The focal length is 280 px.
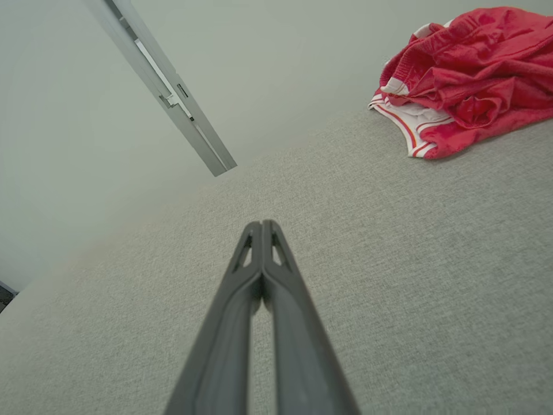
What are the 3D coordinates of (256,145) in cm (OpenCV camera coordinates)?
(-5.3, -16.8, 77.6)

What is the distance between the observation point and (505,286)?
6.72 inches

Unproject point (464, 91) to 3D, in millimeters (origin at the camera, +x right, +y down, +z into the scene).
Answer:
(157, -97, 247)

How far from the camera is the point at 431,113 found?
302mm

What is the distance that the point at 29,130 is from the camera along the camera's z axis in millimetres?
691

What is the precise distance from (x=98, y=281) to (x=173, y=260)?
0.152 meters

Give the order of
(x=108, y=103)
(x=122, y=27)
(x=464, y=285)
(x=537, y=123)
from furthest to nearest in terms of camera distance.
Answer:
1. (x=108, y=103)
2. (x=122, y=27)
3. (x=537, y=123)
4. (x=464, y=285)

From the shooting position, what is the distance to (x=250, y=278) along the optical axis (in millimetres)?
77

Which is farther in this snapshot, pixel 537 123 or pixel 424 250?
pixel 537 123

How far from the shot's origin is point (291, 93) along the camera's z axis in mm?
704

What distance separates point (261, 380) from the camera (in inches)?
7.57

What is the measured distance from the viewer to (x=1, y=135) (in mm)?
688

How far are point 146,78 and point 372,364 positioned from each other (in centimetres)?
72.5

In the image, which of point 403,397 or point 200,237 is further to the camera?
point 200,237

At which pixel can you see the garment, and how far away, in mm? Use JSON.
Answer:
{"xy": [489, 70], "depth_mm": 236}

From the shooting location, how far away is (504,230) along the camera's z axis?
7.57 inches

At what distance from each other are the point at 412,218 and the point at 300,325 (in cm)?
19.3

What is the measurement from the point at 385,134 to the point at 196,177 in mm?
601
